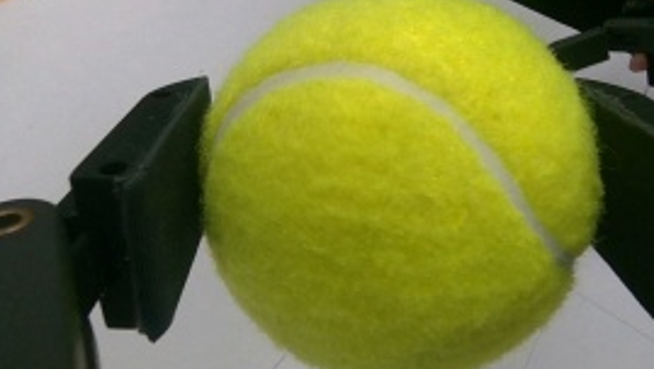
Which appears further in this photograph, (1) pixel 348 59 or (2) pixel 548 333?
(2) pixel 548 333

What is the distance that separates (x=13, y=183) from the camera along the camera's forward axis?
0.27 m

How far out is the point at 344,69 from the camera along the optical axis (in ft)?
0.26

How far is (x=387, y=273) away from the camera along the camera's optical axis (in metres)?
0.08

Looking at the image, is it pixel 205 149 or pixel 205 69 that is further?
pixel 205 69

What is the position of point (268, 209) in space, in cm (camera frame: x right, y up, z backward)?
(-0.9, -0.4, -8.3)

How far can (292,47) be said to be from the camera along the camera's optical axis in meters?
0.08

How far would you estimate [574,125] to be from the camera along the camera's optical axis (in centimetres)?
8.3

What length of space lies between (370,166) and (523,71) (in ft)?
0.10

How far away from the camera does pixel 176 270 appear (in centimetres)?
9.1

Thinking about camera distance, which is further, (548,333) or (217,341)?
(548,333)

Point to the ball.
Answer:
(392, 176)

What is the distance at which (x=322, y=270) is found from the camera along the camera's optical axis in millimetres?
82

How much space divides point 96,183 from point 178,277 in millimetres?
24

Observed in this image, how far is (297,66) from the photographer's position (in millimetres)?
82

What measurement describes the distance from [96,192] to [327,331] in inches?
1.61

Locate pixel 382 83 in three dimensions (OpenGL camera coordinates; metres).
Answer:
(0.008, 0.015, -0.076)

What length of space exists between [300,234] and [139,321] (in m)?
0.03
